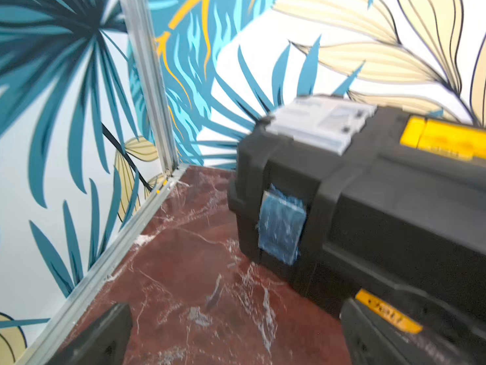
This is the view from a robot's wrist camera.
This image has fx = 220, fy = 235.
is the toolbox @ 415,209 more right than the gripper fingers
Yes
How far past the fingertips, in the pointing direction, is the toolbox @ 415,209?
2.7 inches
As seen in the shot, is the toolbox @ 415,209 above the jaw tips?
Yes
